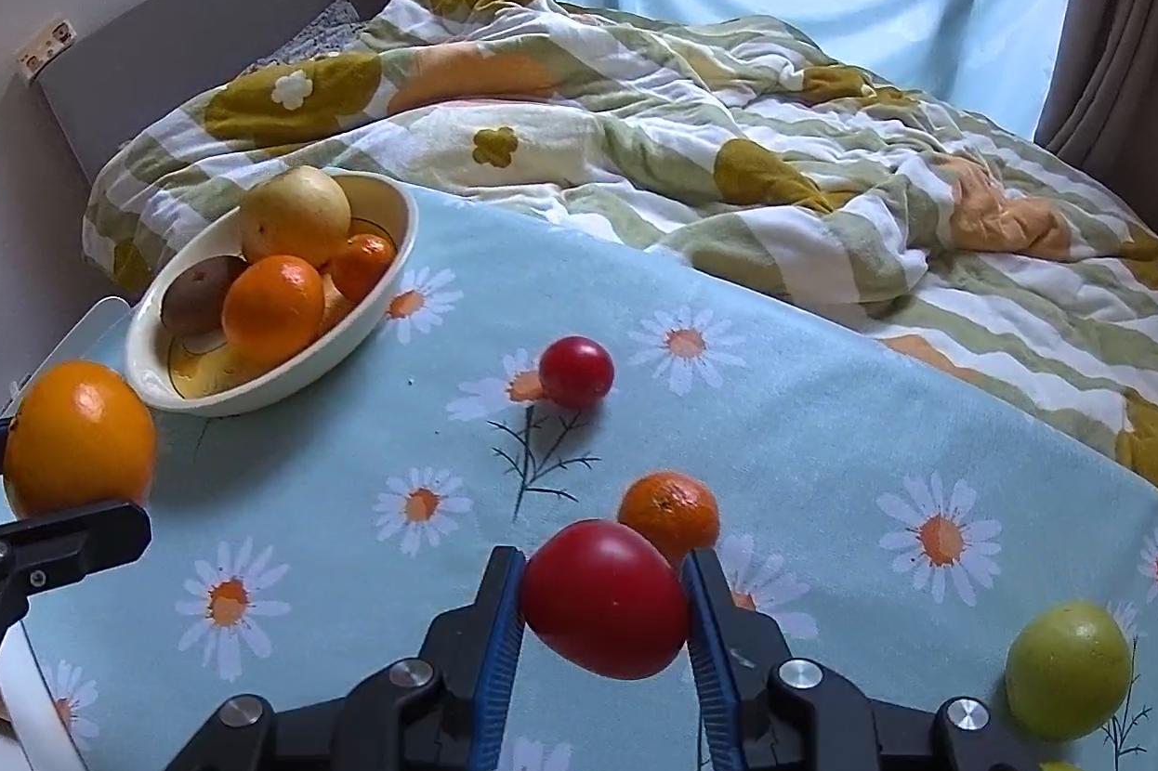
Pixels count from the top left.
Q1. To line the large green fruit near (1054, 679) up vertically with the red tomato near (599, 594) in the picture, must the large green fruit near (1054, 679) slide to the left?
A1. yes

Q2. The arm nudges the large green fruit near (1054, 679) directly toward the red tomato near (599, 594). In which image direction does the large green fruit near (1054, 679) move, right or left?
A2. left

